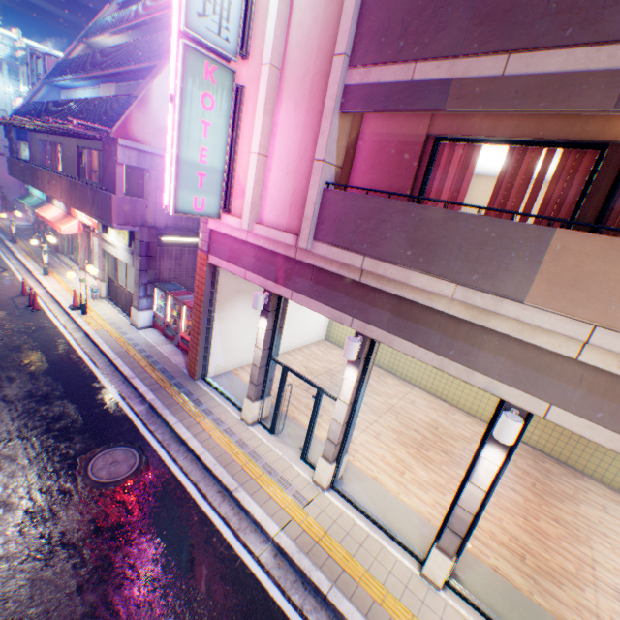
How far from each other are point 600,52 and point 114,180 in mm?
12945

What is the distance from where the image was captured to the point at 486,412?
1201cm

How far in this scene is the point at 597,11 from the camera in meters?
3.64

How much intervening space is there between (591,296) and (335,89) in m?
5.29

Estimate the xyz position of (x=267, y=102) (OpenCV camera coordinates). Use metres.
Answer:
(-0.93, -4.60, 6.87)

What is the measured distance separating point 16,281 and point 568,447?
25279 mm

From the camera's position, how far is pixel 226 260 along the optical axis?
29.4 feet

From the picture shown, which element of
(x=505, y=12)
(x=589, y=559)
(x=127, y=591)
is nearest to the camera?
(x=505, y=12)

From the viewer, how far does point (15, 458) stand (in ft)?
23.2

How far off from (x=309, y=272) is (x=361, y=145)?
313cm

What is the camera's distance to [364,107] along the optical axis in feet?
18.2

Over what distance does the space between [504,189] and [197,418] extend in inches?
372

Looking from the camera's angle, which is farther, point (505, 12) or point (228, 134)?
point (228, 134)

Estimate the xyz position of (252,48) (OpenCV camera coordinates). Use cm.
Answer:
(-135, -612, 727)

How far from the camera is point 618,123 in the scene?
4.57m

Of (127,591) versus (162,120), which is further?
(162,120)

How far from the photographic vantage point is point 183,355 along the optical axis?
12227 millimetres

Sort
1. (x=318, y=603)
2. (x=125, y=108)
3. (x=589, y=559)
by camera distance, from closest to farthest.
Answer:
(x=318, y=603) → (x=589, y=559) → (x=125, y=108)

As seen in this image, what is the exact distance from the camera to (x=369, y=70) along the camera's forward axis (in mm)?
5418

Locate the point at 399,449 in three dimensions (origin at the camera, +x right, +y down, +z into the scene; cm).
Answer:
(279, 435, 964)

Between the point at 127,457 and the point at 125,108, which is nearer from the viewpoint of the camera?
the point at 127,457

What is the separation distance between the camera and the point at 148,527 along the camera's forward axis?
6.29 m

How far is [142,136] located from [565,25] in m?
12.0
